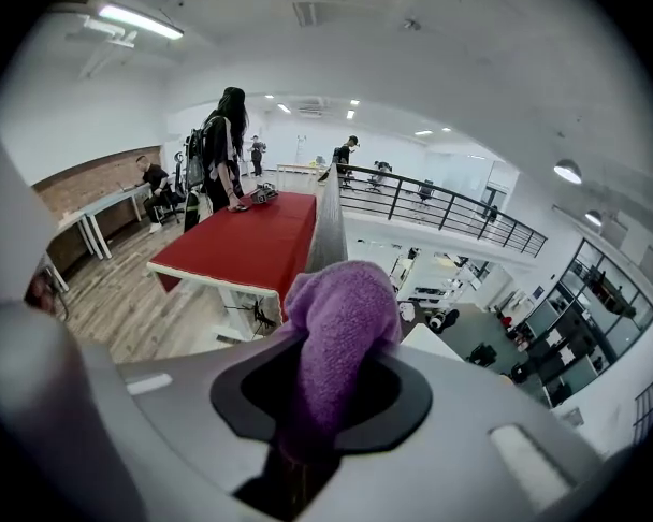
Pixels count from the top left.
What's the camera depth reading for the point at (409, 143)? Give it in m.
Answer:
6.03 m
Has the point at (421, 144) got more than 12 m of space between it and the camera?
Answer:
no
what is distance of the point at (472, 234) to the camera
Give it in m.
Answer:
3.24 m
